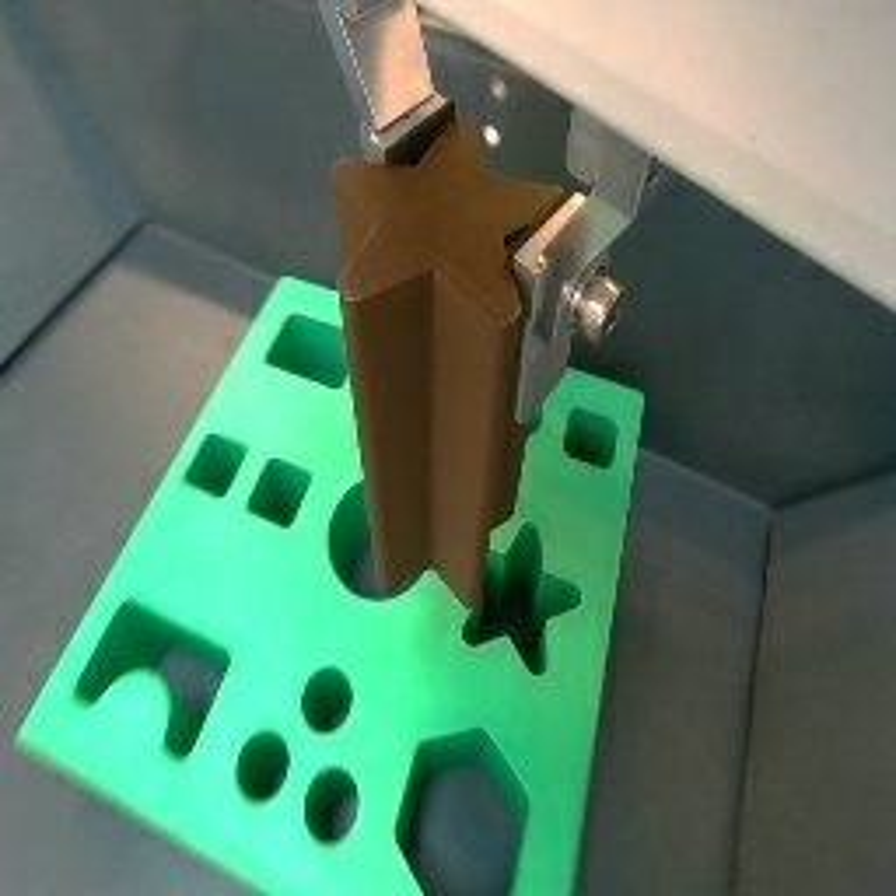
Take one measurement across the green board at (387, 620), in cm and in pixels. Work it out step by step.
True span ≈ 22.7 cm
Opposite edges: (130, 536), (599, 690)
Apparent span = √((599 - 130)² + (690 - 536)²) = 494 px
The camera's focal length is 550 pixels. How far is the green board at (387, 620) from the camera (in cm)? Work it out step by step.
Depth = focal length · true span / apparent span = 550 · 22.7 / 494 = 25.3 cm
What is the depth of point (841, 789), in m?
0.223
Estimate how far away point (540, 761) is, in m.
0.219
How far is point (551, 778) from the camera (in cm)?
21.6
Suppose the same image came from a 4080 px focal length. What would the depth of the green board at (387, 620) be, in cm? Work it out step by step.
Depth = focal length · true span / apparent span = 4080 · 22.7 / 494 = 187.5 cm
